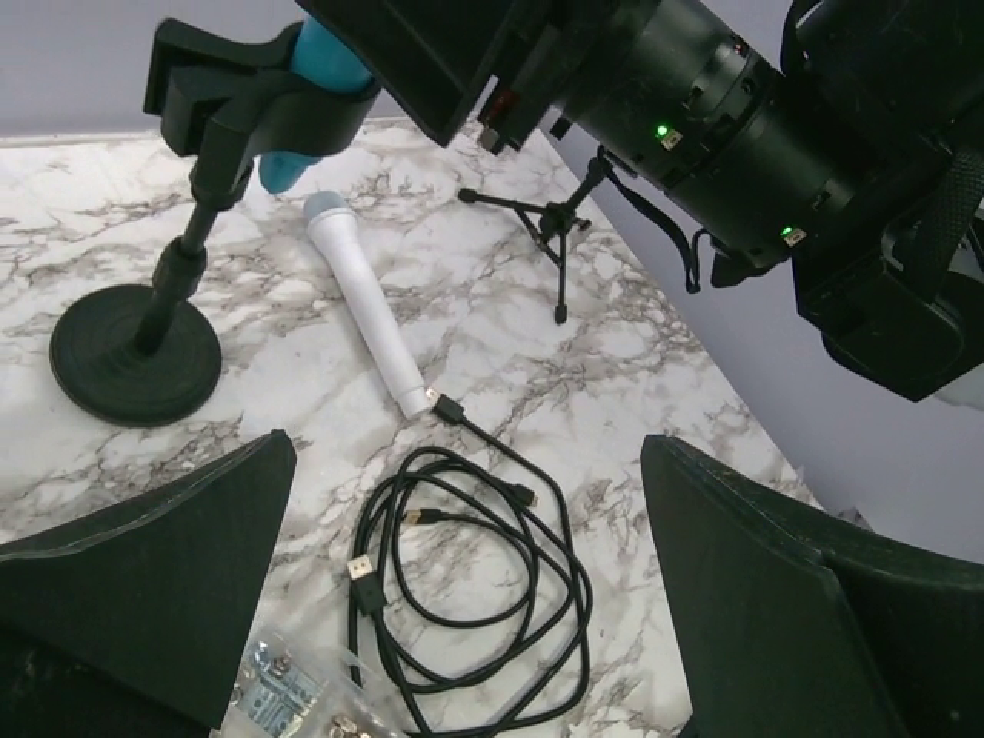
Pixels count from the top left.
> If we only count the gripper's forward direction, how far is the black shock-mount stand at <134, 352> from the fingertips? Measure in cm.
20.9cm in the pointing direction.
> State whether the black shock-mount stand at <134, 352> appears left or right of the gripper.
Confirmed: left.
